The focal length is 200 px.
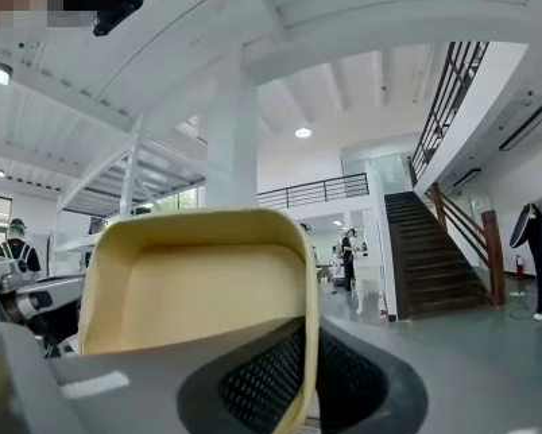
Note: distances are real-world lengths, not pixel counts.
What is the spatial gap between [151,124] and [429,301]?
3.842m

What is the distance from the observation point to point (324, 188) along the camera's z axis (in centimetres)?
656.5

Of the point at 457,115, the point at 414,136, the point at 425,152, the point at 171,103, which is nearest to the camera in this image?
the point at 171,103

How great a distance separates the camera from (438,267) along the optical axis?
2.458 m

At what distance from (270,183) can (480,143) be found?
6419 millimetres

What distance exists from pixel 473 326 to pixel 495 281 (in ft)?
2.725

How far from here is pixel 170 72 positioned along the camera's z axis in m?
1.562

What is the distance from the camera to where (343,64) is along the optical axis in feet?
14.954

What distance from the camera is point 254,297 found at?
147 mm

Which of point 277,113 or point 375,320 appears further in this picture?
point 277,113

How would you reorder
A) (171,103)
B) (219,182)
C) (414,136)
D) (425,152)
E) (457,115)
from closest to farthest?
(219,182) < (171,103) < (457,115) < (425,152) < (414,136)

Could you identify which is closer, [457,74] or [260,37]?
[260,37]

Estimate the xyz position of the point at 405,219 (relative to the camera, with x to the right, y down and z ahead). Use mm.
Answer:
(3034, 37, 4029)

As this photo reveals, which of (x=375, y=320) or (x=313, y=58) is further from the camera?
(x=375, y=320)

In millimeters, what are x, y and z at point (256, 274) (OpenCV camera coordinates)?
(-11, 43, 152)

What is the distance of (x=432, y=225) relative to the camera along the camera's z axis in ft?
11.309

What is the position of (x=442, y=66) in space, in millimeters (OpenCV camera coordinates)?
(4309, -4108, 3506)

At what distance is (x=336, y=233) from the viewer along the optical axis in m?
6.970

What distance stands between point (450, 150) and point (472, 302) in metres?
2.388

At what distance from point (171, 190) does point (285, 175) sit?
239.32 inches

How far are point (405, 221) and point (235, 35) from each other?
448.4 cm

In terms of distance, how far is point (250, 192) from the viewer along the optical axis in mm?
1266

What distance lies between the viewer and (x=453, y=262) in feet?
7.788
